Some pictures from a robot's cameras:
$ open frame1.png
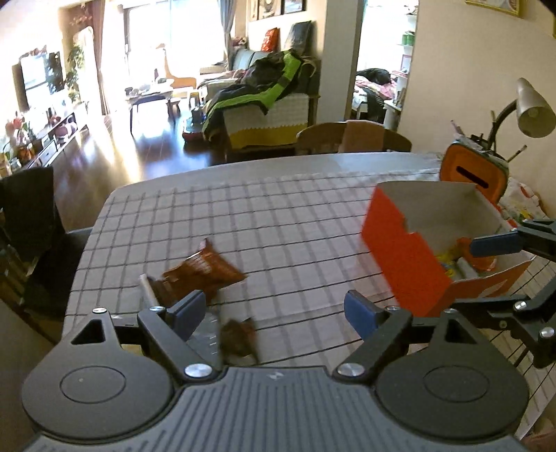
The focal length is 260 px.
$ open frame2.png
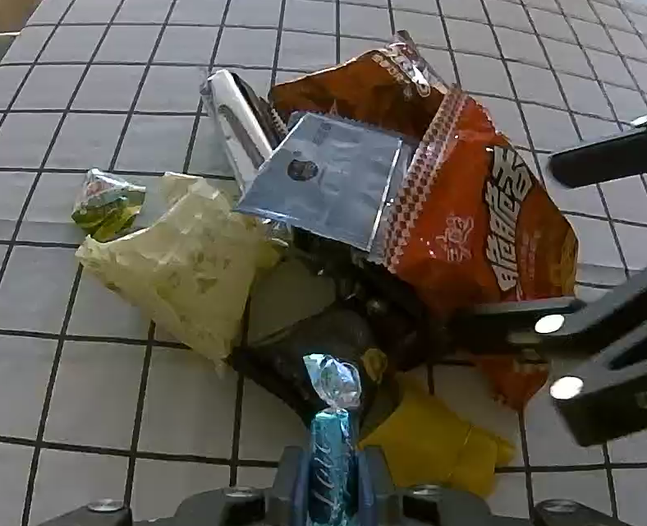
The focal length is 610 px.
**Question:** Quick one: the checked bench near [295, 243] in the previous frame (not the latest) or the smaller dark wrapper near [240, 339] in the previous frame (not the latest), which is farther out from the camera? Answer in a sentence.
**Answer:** It's the checked bench.

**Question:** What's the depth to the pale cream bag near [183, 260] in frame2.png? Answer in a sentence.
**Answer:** It's about 228 millimetres away.

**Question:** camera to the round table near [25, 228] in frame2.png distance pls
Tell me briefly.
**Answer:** Somewhere near 278 millimetres.

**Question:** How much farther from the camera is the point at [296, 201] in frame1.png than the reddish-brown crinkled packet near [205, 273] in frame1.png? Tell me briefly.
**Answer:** Close to 205 millimetres.

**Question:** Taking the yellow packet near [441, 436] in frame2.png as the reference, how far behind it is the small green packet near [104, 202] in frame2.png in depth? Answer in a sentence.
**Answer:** It's 57 millimetres deeper.

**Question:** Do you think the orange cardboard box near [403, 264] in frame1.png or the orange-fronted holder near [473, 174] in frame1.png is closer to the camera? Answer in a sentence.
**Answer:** That's the orange cardboard box.

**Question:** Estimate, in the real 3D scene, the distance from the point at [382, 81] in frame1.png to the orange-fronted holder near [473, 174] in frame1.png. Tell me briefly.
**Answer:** About 3406 millimetres apart.

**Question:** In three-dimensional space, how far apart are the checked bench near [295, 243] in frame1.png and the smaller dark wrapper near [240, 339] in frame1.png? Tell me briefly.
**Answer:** Somewhere around 202 millimetres.

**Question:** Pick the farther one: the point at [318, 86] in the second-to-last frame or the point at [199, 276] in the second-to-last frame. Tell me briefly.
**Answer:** Farther: the point at [318, 86] in the second-to-last frame

